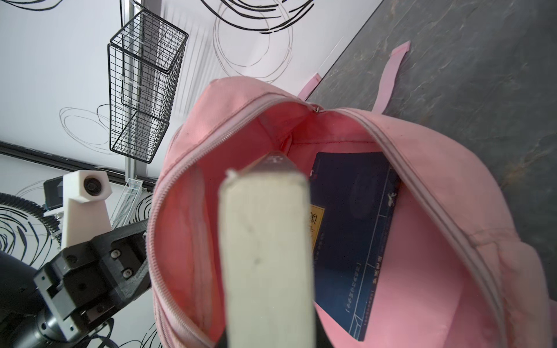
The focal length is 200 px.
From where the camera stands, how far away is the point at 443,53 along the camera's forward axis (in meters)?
0.237

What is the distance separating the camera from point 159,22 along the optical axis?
0.407 metres

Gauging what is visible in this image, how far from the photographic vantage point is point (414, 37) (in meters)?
0.280

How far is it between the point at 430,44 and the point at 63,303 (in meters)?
0.465

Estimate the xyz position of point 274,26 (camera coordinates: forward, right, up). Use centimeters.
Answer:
(44.1, 0.6, 31.0)

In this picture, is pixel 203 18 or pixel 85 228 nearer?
pixel 85 228

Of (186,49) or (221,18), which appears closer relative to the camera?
(221,18)

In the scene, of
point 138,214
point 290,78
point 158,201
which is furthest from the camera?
point 138,214

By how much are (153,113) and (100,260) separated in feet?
1.620

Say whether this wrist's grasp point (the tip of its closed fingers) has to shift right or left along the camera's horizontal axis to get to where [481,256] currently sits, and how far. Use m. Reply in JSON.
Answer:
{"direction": "right", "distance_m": 0.107}

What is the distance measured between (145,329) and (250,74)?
850mm

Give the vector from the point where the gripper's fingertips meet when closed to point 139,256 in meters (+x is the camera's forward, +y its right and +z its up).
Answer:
(0.105, -0.135, -0.030)

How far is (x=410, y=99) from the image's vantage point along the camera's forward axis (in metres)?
0.257

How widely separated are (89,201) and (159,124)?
1.473ft

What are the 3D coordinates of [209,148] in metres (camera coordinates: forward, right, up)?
(0.107, -0.034, 0.012)

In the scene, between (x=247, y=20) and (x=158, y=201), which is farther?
(x=247, y=20)

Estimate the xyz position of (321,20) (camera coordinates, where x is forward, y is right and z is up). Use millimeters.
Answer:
(427, 108, 314)

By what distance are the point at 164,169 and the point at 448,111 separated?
28.1cm

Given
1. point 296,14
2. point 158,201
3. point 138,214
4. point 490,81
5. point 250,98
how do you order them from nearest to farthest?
1. point 158,201
2. point 250,98
3. point 490,81
4. point 296,14
5. point 138,214

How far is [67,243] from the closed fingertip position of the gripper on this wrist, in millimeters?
217

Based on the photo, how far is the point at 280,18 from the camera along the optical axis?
0.429 meters

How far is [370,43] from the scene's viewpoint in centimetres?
36.1

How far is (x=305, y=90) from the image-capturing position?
54.8cm

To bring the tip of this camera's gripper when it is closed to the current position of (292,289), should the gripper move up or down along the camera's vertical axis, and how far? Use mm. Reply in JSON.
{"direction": "up", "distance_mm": 22}

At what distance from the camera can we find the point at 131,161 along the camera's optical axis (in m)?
0.737

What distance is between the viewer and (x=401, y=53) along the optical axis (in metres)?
0.292

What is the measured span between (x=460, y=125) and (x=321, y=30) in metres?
0.362
